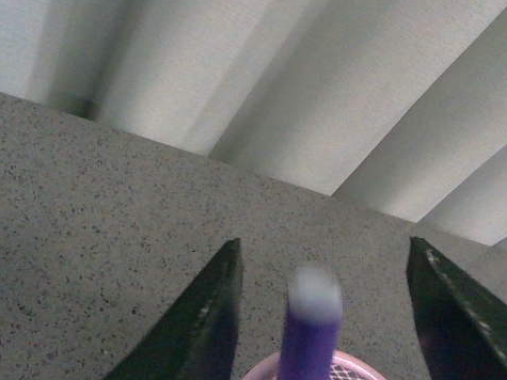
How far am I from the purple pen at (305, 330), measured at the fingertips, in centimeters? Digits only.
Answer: 1.7
